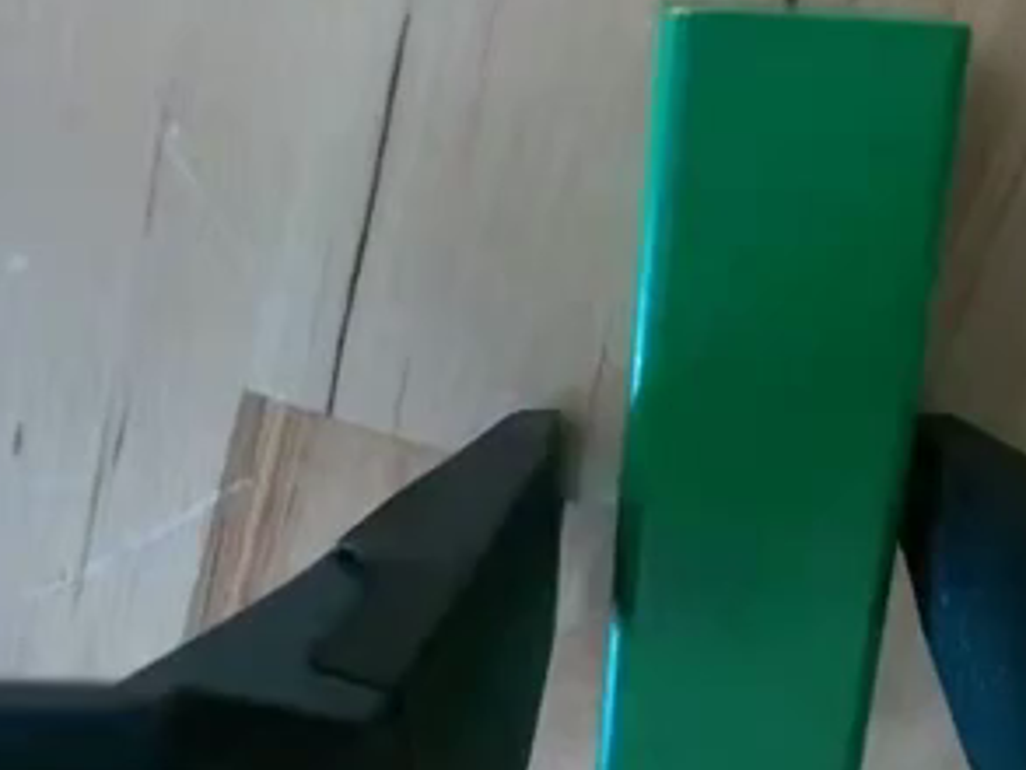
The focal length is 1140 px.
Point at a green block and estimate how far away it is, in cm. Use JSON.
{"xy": [803, 99], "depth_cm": 8.4}
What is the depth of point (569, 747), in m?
0.117
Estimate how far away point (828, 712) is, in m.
0.096
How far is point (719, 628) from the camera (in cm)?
9.4
